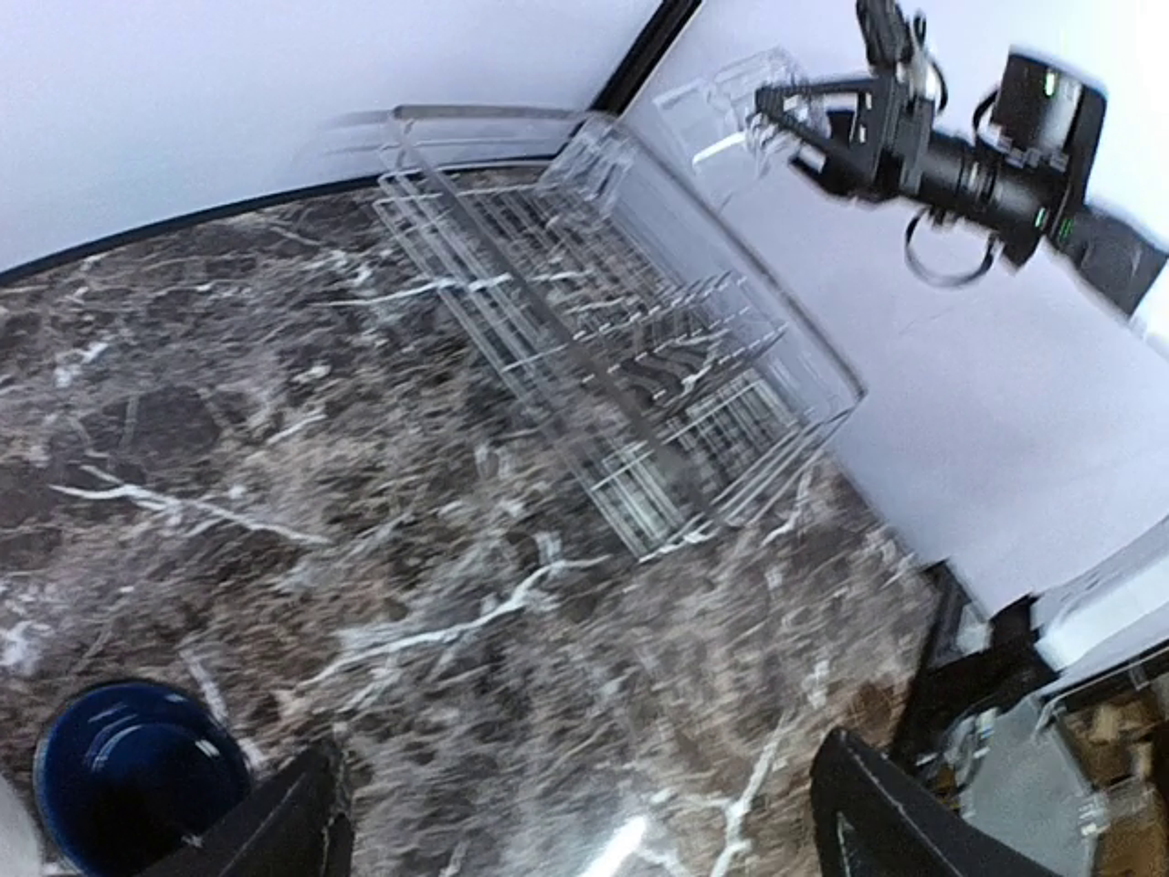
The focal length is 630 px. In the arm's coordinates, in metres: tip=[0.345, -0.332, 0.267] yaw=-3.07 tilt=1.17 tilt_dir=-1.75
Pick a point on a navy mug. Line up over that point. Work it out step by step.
Navy mug: at (136, 771)
Going straight down, the gripper lands at: (329, 820)
Offset right in the image ≈ -0.100 m
Offset up in the image ≈ 0.001 m
Image right, in the arm's axes = (cos(yaw), sin(yaw)) = (cos(-3.07), sin(-3.07)) = (-0.997, -0.072)
Image up, in the arm's axes = (-sin(yaw), cos(yaw)) = (0.072, -0.997)
Move = offset right · image right + offset up · image up = -0.100 · (-0.997, -0.072) + 0.001 · (0.072, -0.997) = (0.100, 0.006) m
Target = tip + move = (0.345, -0.332) + (0.100, 0.006) = (0.445, -0.326) m
Distance to move = √(0.100² + 0.006²) = 0.100 m
Lined up before the move (within 0.02 m)? 0.100 ≥ 0.02, so no
